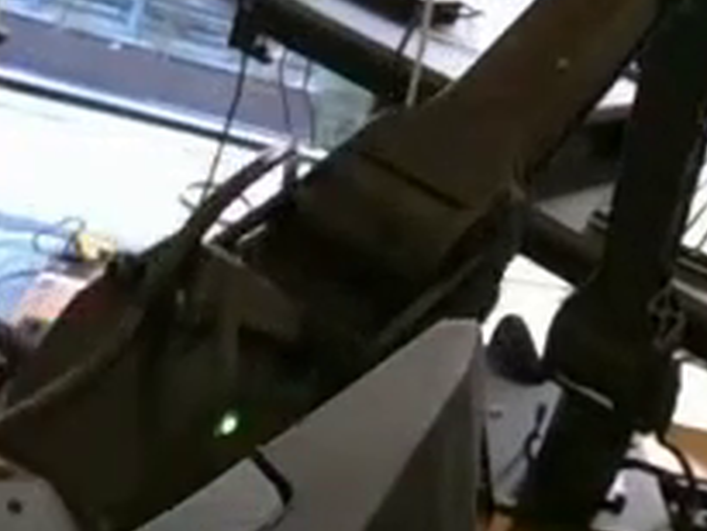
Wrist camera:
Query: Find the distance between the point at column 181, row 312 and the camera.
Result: 34 cm
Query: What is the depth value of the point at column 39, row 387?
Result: 35 cm
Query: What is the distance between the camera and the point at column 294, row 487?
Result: 7 cm
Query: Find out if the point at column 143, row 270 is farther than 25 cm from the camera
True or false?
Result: true
